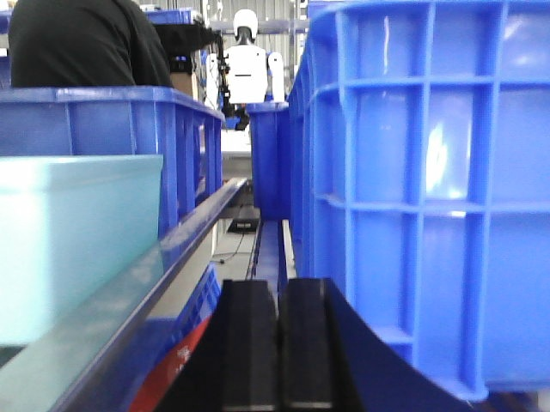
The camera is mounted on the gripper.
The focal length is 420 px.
Input: Do you think the point at (278, 325) or the dark blue ribbed crate at (429, 190) is closer to the camera?
Output: point at (278, 325)
Input: Please verify whether the lens is less than 100 cm from the point at (153, 199).
Output: yes
Input: how far the point at (255, 139) from the point at (416, 15)
Measure in cm. Digits only.
Output: 46.5
